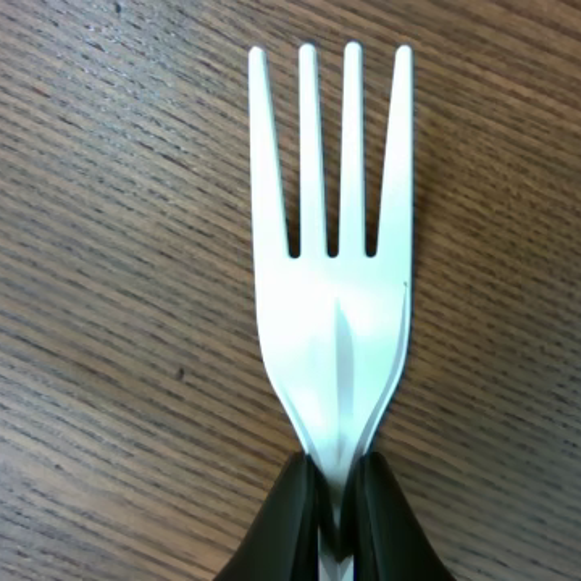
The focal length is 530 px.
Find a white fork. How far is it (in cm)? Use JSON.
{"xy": [334, 300], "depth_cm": 9.2}
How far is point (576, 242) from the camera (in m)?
0.096
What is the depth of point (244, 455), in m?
0.101
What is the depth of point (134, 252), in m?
0.095
